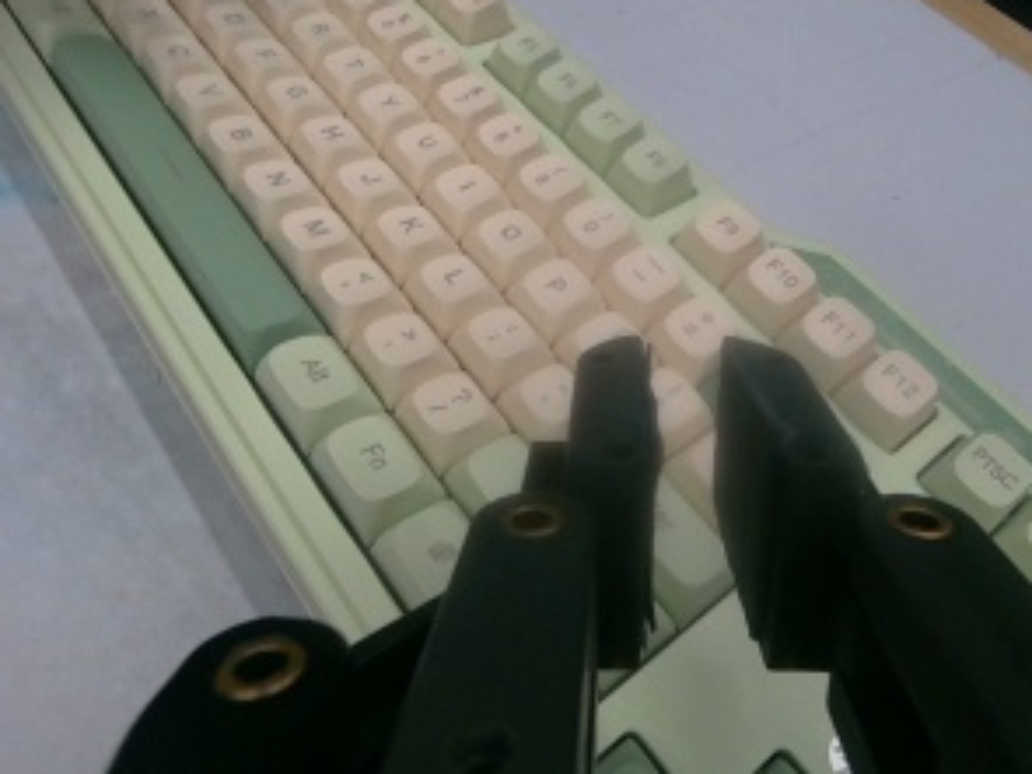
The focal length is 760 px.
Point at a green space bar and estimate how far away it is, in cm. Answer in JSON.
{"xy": [253, 302], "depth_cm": 16.0}
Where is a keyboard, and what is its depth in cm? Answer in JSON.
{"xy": [390, 211], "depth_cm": 18.1}
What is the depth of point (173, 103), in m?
0.194
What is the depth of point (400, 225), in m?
0.179
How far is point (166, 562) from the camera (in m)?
0.152
